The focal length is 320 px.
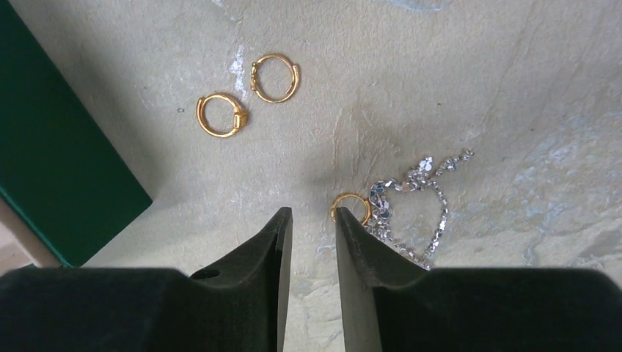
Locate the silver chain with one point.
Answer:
[421, 213]

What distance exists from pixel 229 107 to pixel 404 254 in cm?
12.3

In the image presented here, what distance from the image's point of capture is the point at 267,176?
0.17m

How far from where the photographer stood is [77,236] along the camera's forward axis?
0.433 feet

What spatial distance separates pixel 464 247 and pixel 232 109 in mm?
144

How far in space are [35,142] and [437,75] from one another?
0.17 metres

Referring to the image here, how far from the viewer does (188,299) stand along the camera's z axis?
0.125 feet

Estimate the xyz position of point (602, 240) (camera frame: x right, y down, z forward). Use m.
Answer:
(0.153, 0.032, 0.169)

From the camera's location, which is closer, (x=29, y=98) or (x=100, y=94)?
(x=29, y=98)

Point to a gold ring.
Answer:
[351,207]

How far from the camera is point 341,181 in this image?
16.6 centimetres

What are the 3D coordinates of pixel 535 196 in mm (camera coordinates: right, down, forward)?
(112, 8, 161)

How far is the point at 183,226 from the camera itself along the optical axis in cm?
18.4

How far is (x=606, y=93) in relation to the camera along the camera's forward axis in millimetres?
139

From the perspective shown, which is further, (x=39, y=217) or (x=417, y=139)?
(x=417, y=139)

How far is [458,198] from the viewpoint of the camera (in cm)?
16.5

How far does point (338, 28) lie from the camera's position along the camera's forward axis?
137 mm
